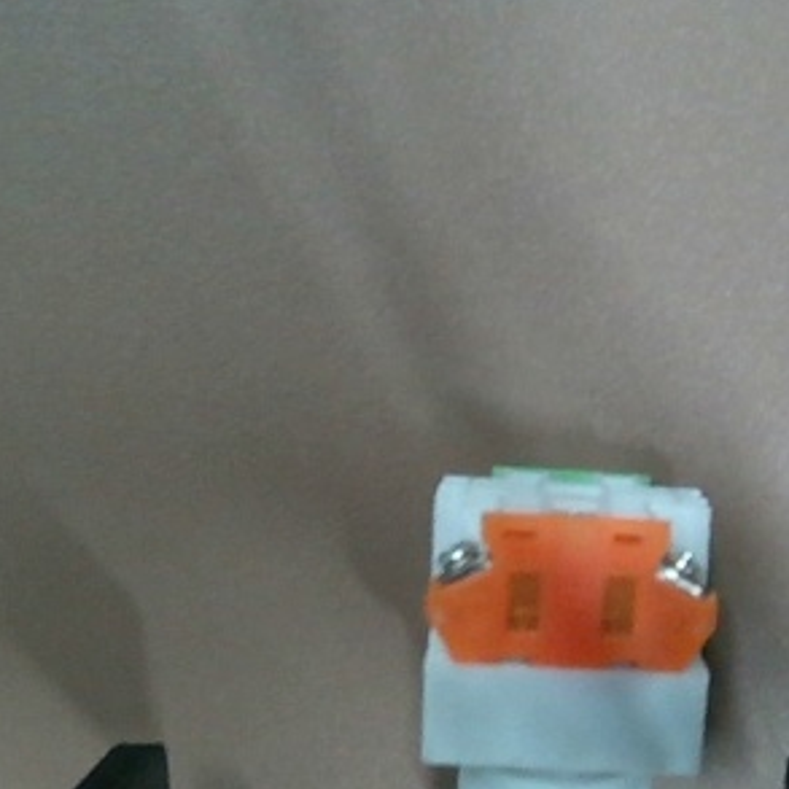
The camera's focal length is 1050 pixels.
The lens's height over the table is 155 millimetres.
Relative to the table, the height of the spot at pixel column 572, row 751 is 30 millimetres.
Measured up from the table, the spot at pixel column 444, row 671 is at 30 millimetres.
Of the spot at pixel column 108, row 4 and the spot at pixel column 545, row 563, the spot at pixel column 545, row 563 is higher.
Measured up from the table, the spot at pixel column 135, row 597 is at 0 millimetres.
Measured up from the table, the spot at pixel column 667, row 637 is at 29 millimetres.
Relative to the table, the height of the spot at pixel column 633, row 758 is 29 millimetres.
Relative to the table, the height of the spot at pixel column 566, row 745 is 30 millimetres.
